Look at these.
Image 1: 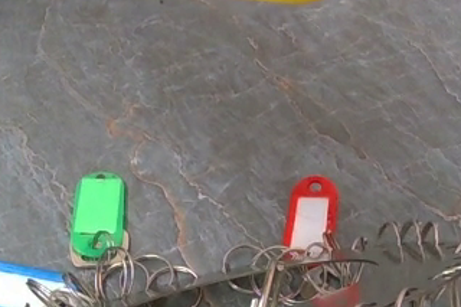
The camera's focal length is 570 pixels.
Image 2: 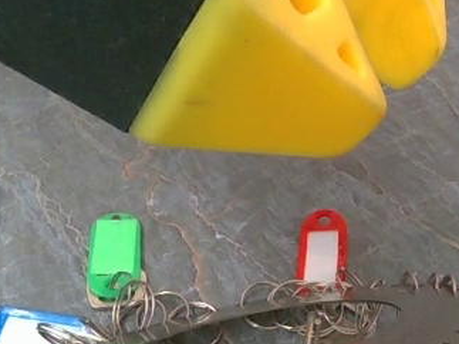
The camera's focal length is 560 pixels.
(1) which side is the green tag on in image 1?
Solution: left
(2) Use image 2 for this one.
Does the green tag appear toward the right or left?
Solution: left
